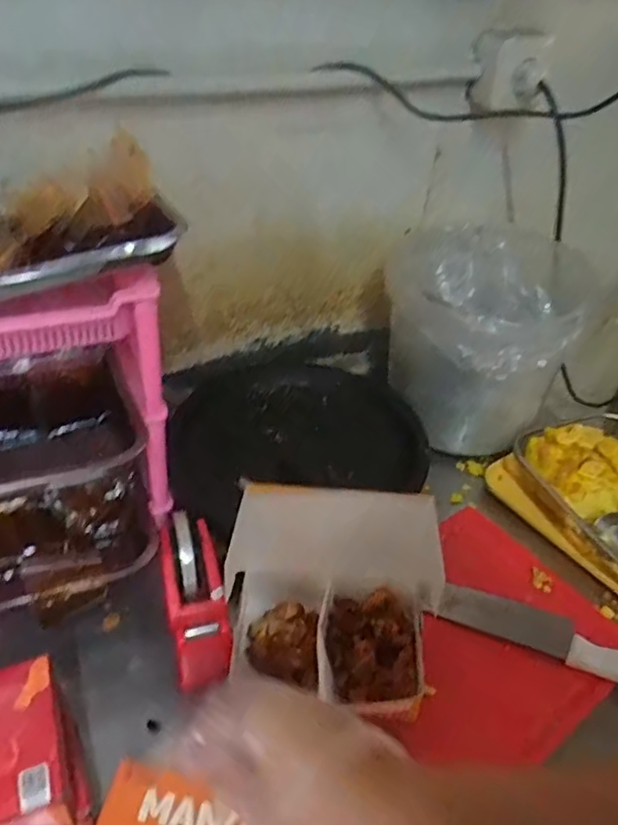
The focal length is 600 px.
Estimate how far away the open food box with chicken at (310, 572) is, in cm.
55.9
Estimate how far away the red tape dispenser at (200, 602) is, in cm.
59.9
